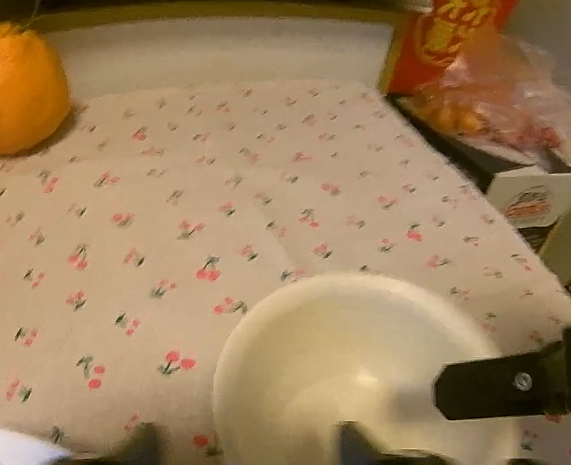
Q: What depth does the camera see the point at 407,314 at? I need it in cm. Roughly is fine.
A: approximately 20 cm
Q: From where this photo was taken, how far away is the point at 124,33? I need it in cm. Roughly is fine.
A: approximately 41 cm
Q: Depth estimate for the point at 119,266, please. I need it in cm. Roughly is fine.
A: approximately 27 cm
Q: How far into the scene is the point at 378,199, counting from the camera? I need it in cm. Roughly is fine.
A: approximately 37 cm
Q: Report the depth value at the point at 307,436. I need it in cm. Roughly is fine.
A: approximately 19 cm
Q: how much further is the point at 300,82 than the point at 162,10 from the cam
I need it in cm. Roughly is fine.
A: approximately 9 cm
Q: Kindly provide the distance between the point at 162,10 and the point at 307,436. I need it in cm. Roughly is fine.
A: approximately 38 cm
Q: Can you estimate how far the point at 124,33 is from the point at 300,82? I need it in cm. Roughly is fine.
A: approximately 18 cm
